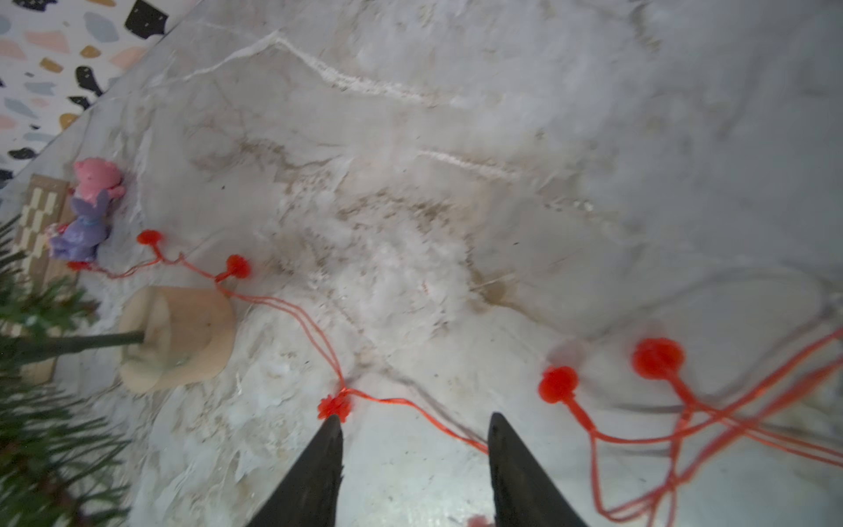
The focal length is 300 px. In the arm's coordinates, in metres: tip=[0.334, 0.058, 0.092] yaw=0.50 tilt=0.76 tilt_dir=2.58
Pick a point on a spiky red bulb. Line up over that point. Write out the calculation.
Spiky red bulb: pixel (660, 355)
Going straight down, the gripper lands at: (476, 383)
Offset right in the picture: about 0.085 m
Offset up in the picture: about 0.018 m
Picture right, in the arm's axes = (cos(yaw), sin(yaw)) = (cos(0.50), sin(0.50)) = (0.878, 0.479)
Picture up, in the arm's axes = (-sin(yaw), cos(yaw)) = (-0.479, 0.878)
Move = offset right * picture right + offset up * picture up = 0.085 * (0.878, 0.479) + 0.018 * (-0.479, 0.878) = (0.066, 0.057) m
Target = tip + move = (0.334, 0.058) + (0.066, 0.057) = (0.400, 0.115) m
Length of the move = sqrt(0.066^2 + 0.057^2) = 0.087 m
Lined up already (within 0.02 m)? 0.087 >= 0.02, so no
